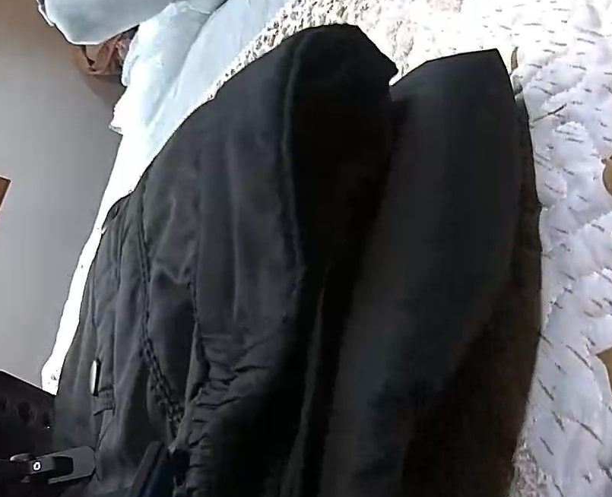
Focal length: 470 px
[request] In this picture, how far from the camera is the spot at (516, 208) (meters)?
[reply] 0.12
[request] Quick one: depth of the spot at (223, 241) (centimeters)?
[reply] 12
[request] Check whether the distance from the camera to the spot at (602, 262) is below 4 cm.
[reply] nope
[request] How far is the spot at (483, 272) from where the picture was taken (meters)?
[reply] 0.11
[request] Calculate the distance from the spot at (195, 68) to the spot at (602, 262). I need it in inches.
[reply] 30
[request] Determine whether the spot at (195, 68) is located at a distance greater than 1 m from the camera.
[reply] nope
